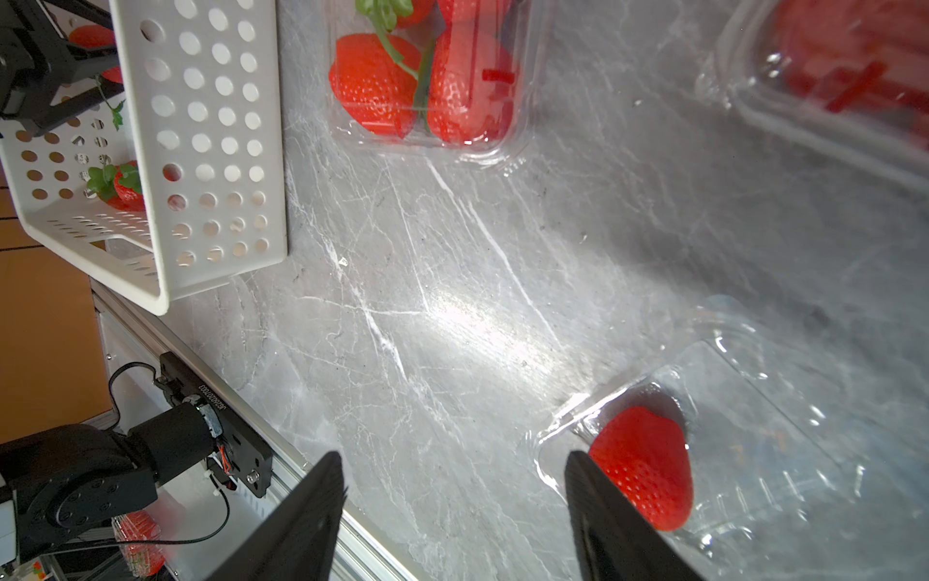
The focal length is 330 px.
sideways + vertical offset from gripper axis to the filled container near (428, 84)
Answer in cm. It's 1.2cm left and 9.6cm up.
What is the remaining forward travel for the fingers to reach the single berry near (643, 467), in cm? Approximately 2.2cm.
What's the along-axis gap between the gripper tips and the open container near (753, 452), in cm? 3.0cm from the fingertips.
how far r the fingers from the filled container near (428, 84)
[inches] roughly 5.0in
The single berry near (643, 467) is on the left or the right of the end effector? Right for the single berry near (643, 467).
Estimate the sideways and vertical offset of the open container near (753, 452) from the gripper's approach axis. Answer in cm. The gripper should go 12.3cm right and 3.1cm down.
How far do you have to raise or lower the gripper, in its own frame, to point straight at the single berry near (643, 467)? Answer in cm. Move the gripper 2.9cm down.
